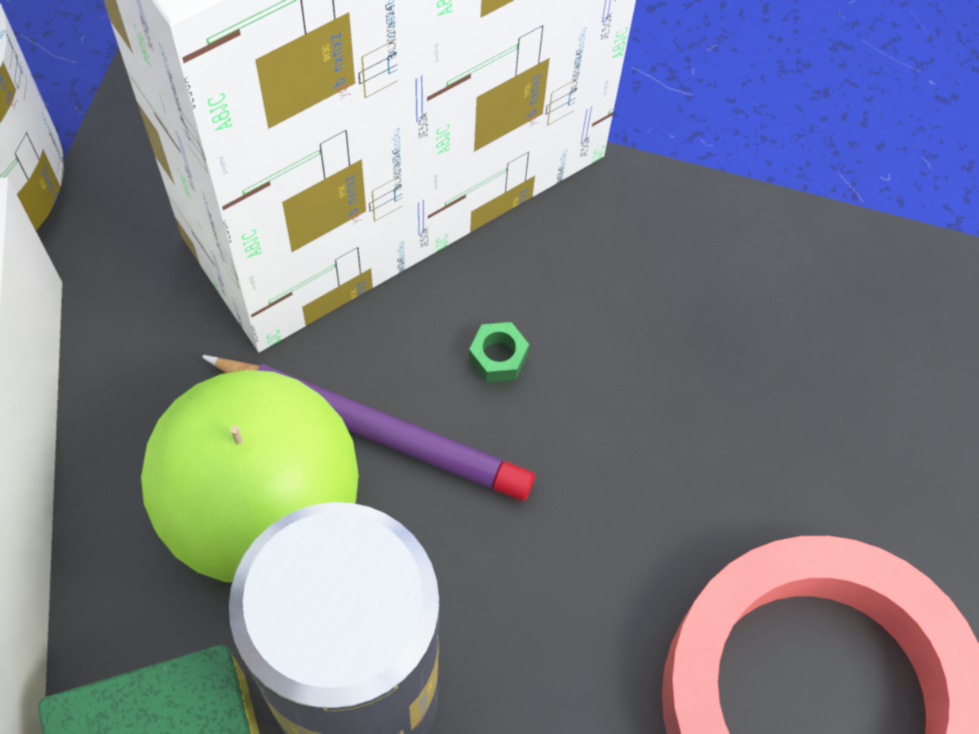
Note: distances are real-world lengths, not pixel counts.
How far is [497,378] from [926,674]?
0.598ft

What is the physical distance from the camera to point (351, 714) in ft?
1.172

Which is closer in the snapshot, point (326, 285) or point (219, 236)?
point (219, 236)

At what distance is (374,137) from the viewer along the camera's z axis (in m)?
0.450

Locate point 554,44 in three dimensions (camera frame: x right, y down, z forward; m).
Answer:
(0.022, -0.108, 0.470)

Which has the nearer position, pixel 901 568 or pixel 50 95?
pixel 901 568

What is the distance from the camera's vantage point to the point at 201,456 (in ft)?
1.447

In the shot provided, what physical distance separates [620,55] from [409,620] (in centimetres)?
24.2

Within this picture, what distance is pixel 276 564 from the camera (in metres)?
0.356

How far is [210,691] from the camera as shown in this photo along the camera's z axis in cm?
43.4

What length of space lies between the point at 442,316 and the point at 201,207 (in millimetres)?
112

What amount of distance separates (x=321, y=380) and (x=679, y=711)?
17.7 centimetres

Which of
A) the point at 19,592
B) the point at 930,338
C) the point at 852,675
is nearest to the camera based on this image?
the point at 19,592

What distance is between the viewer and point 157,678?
17.14 inches

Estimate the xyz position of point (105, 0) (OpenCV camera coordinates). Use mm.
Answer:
(-113, -108, 412)

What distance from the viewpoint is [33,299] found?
19.30 inches

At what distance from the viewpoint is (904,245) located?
556 millimetres
